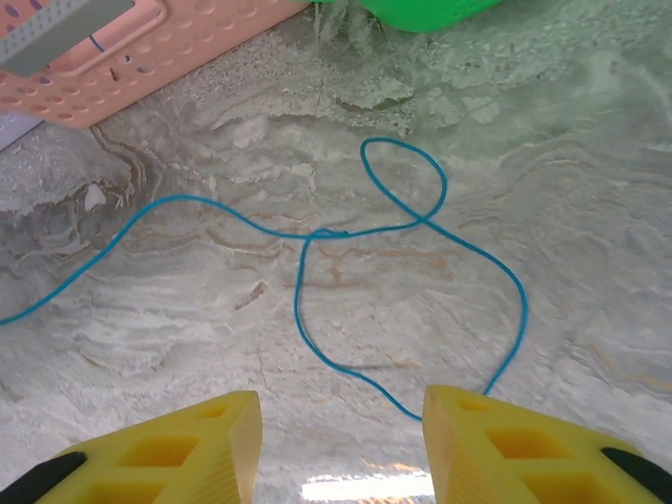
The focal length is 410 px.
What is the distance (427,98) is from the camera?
190 millimetres

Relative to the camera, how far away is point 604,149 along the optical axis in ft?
0.526

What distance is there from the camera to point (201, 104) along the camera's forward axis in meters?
0.247

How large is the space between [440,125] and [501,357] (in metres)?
0.106

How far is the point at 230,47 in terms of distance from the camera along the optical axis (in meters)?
0.235

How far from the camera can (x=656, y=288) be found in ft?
0.495

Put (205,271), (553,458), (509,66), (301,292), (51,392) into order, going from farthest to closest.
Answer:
(51,392)
(205,271)
(301,292)
(509,66)
(553,458)

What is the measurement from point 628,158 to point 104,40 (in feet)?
0.781

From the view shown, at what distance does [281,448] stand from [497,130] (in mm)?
186

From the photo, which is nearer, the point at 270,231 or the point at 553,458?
the point at 553,458

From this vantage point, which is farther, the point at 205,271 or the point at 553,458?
the point at 205,271

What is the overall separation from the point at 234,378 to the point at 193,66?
0.184 meters

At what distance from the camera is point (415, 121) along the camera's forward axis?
0.192 metres

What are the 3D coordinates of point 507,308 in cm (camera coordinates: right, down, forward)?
(7.1, 2.3, 17.2)

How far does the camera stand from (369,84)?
20.3 centimetres

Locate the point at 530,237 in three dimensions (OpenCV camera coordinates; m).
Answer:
(0.080, -0.006, 0.169)

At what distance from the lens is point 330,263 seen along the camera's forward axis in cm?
20.6
